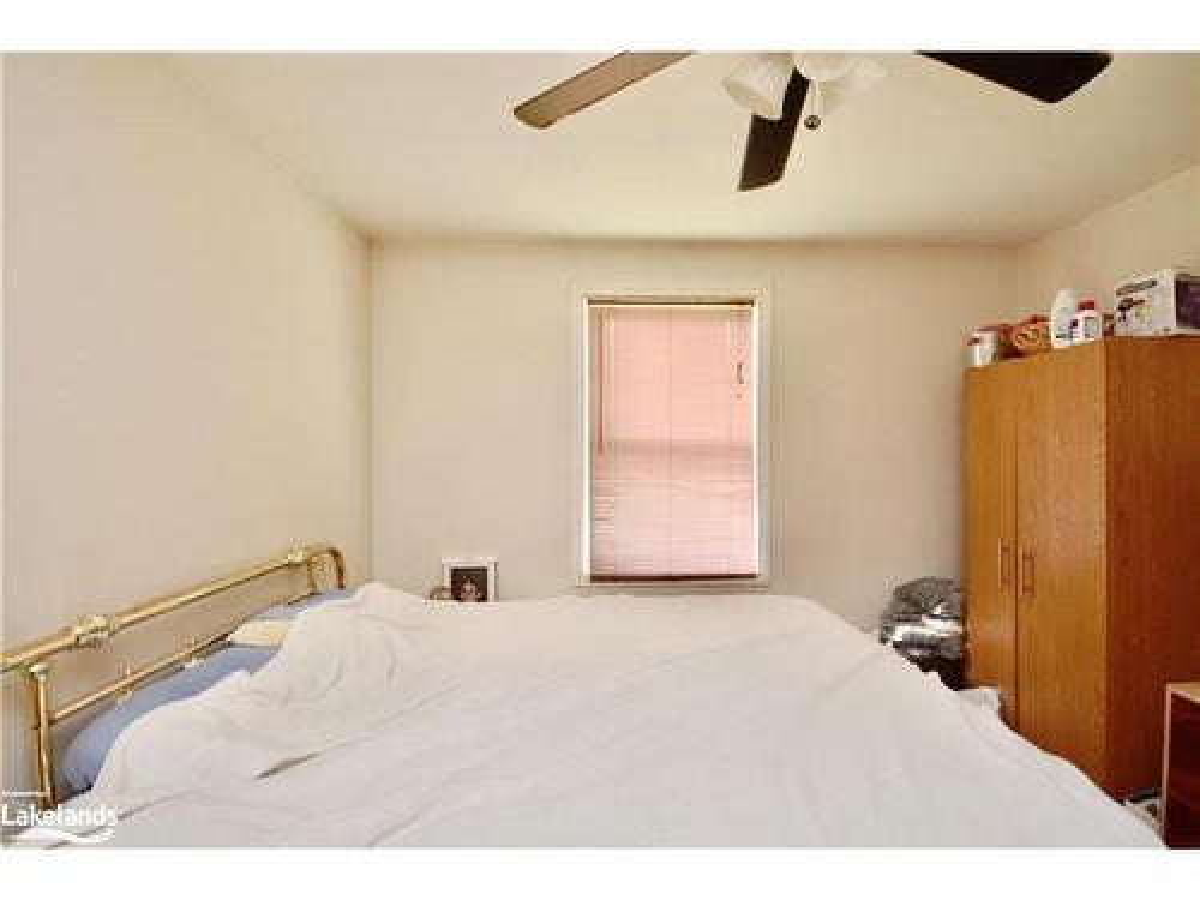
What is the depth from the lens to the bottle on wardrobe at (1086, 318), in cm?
200.0
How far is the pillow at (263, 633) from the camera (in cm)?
145.8
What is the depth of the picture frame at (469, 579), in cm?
276.0
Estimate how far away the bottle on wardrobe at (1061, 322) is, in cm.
209.8
